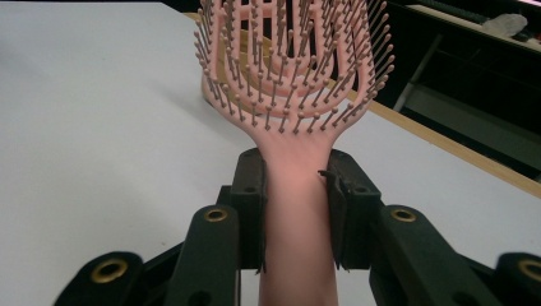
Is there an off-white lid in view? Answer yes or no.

No

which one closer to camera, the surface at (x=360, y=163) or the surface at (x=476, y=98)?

surface at (x=360, y=163)

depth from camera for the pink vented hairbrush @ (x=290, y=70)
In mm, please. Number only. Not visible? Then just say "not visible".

97

